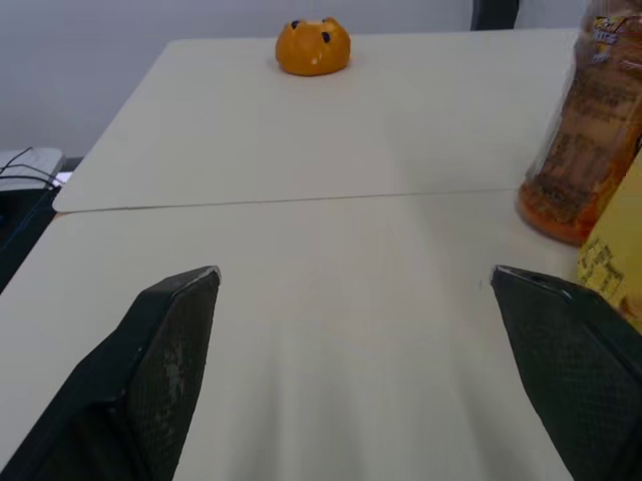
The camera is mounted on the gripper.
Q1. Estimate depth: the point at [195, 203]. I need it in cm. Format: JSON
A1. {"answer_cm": 26.9}

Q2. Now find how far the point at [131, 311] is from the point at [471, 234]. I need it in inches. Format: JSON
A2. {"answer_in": 8.4}

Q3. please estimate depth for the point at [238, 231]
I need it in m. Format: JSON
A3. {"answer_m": 0.248}

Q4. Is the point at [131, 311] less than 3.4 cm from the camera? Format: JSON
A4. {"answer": false}

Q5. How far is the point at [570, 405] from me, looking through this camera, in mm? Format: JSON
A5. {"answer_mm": 71}

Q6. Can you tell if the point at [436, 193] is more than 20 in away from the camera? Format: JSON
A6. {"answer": false}

